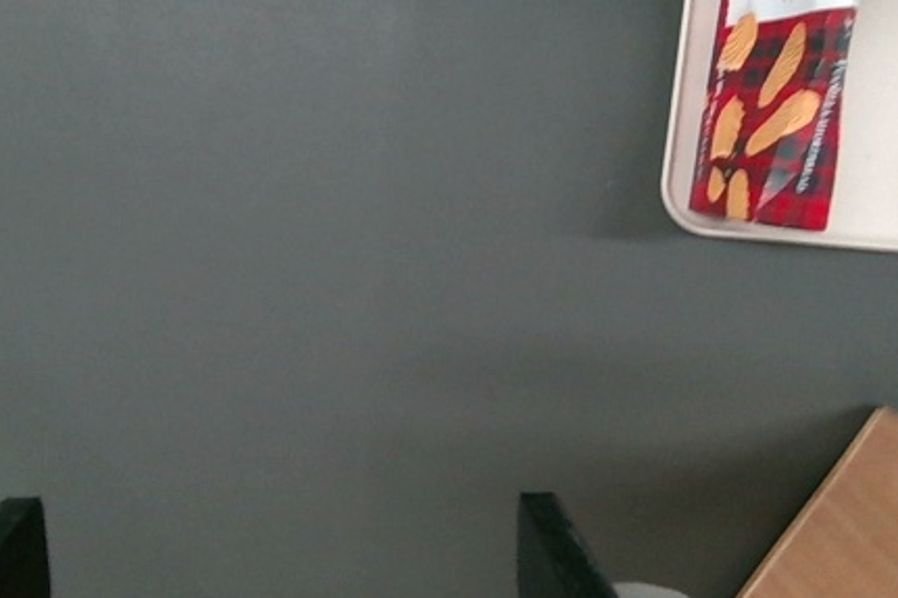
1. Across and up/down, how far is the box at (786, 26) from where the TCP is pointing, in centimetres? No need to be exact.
right 27 centimetres / up 13 centimetres
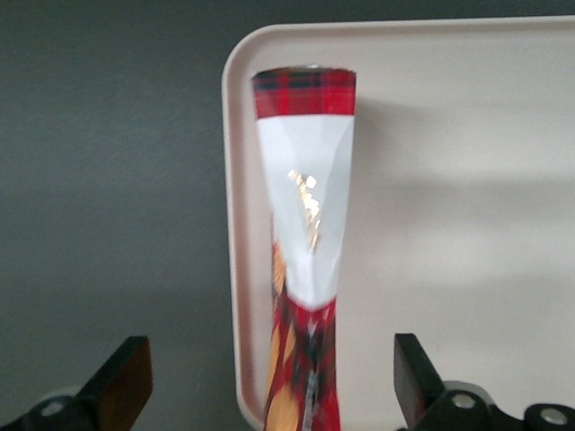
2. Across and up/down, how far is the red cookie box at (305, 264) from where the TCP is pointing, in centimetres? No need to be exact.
right 1 centimetre / up 3 centimetres
